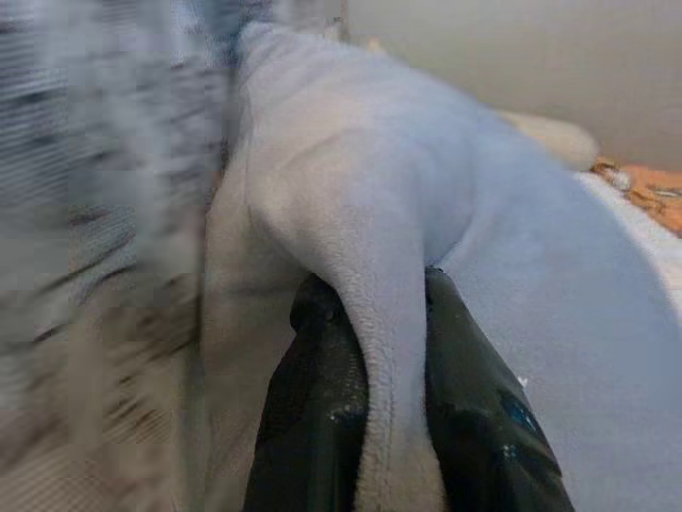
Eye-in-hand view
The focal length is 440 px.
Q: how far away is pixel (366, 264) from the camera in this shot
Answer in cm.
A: The camera is 6.5 cm from pixel (366, 264).
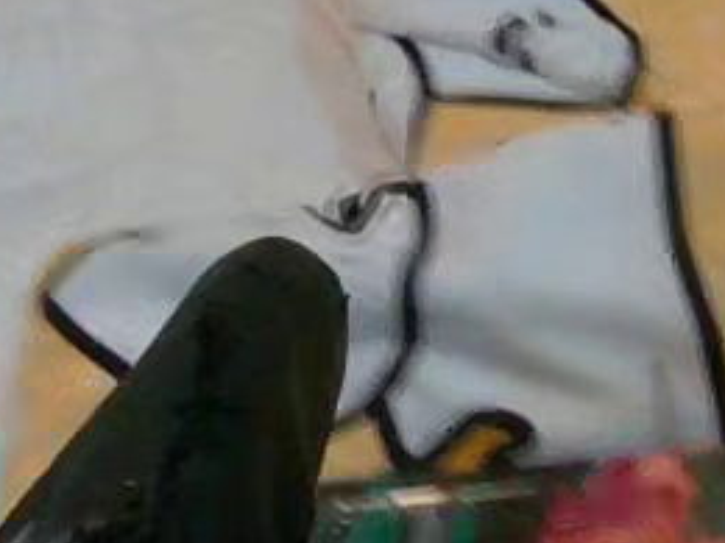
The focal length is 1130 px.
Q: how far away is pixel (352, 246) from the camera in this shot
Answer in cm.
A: The camera is 32.3 cm from pixel (352, 246).
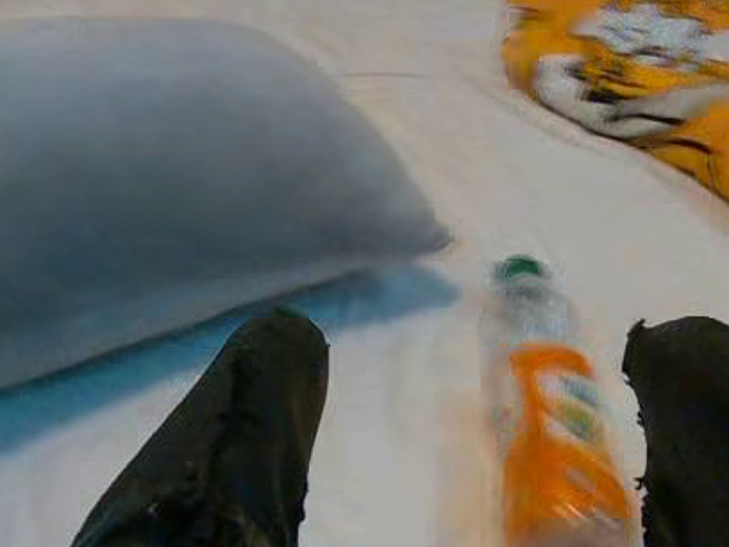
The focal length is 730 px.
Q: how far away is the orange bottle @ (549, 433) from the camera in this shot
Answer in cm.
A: The camera is 30.2 cm from the orange bottle @ (549, 433).
